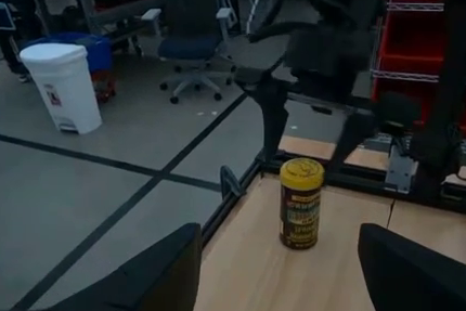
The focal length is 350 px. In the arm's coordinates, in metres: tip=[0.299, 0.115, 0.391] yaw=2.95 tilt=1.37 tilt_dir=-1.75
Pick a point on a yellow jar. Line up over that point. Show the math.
Yellow jar: at (301, 203)
Going straight down, the gripper lands: below the image
Error right in the image: about 0.043 m
Error up in the image: about 0.243 m
Image right, in the arm's axes = (cos(yaw), sin(yaw)) = (cos(2.95), sin(2.95)) = (-0.982, 0.190)
Image up, in the arm's axes = (-sin(yaw), cos(yaw)) = (-0.190, -0.982)
Move = error right * image right + error up * image up = 0.043 * (-0.982, 0.190) + 0.243 * (-0.190, -0.982) = (-0.088, -0.230) m
Target = tip + move = (0.299, 0.115) + (-0.088, -0.230) = (0.211, -0.115) m
Distance to move = sqrt((-0.088)^2 + (-0.230)^2) = 0.246 m
Lined up before moving (within 0.02 m)? 0.246 >= 0.02, so no
